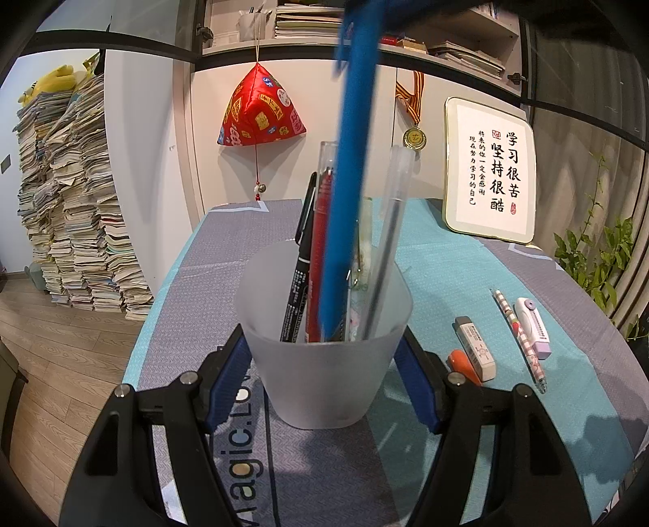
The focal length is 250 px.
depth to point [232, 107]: 16 inches
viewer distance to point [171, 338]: 7 inches
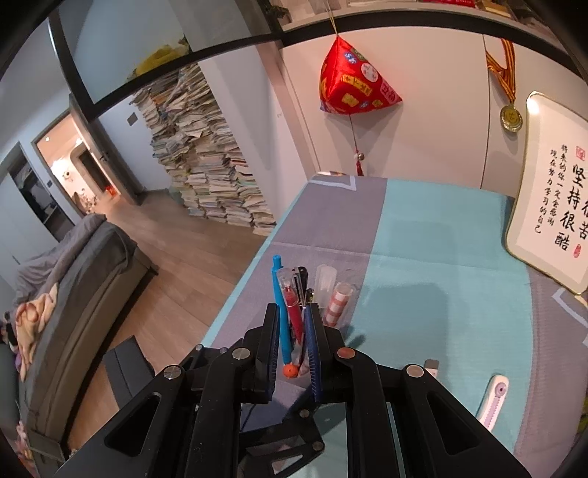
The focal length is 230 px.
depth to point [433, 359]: 7 inches
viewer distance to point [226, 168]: 40 inches
